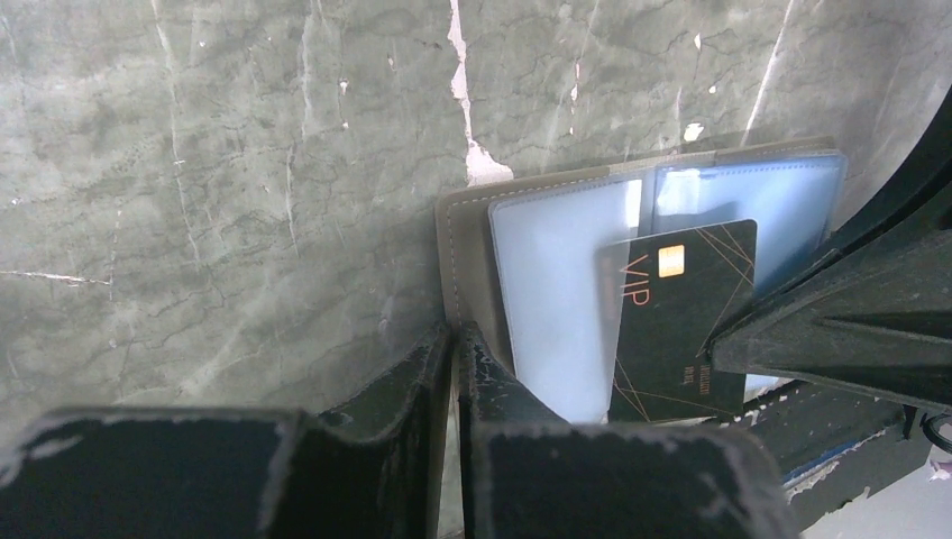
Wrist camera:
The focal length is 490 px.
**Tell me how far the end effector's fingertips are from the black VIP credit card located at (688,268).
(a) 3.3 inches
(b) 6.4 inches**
a

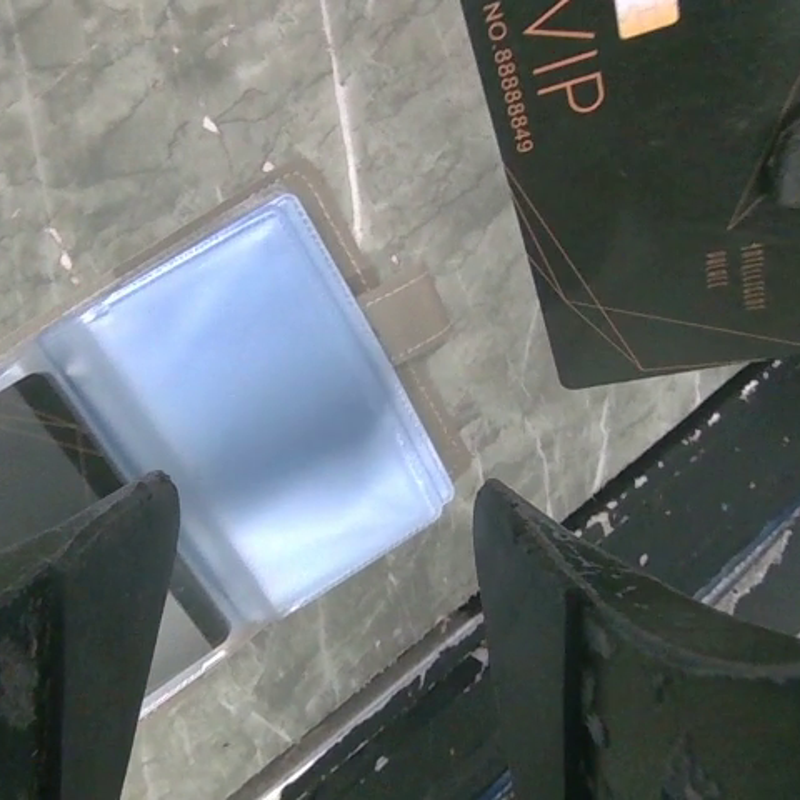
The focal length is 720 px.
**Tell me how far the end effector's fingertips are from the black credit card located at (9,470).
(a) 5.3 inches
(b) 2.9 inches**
b

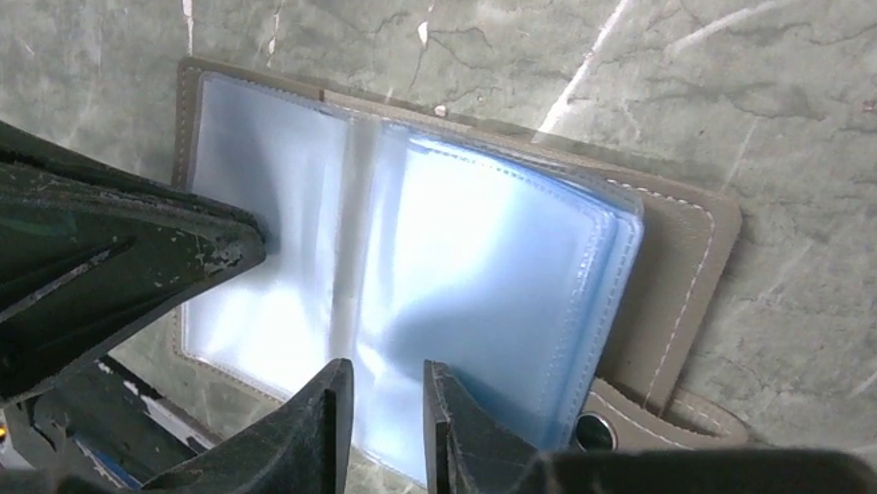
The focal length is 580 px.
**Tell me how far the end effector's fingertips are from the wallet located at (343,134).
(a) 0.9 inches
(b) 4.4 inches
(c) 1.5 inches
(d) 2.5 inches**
d

